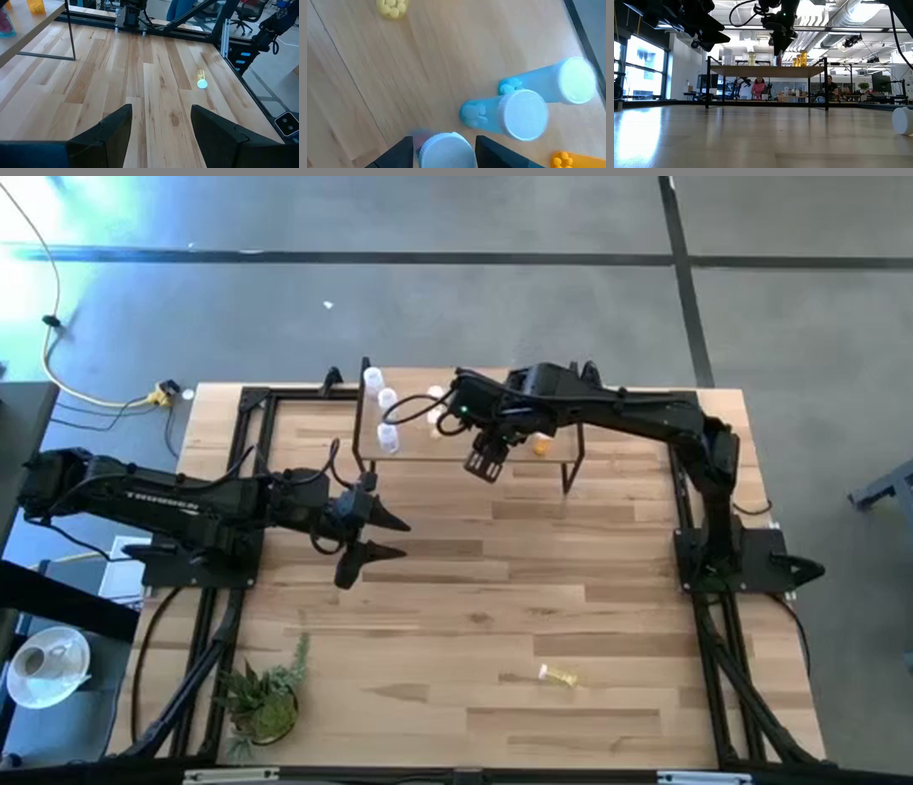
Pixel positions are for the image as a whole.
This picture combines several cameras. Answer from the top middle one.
Q1. Aligning with the bluish bottle at [444, 160]. Lateral correction? Vertical correction, in meters? Use signs: + is right and up.
A1. -0.003, -0.001

Q2. Exercise: find the lateral displacement from the fingertips to the orange bottle at [589, 165]. (Unit: meters) Use signs: + is right.
A2. 0.114

Q3. Approach-axis distance from fingertips to the orange bottle at [589, 165], please. (Unit: meters)
A3. 0.034

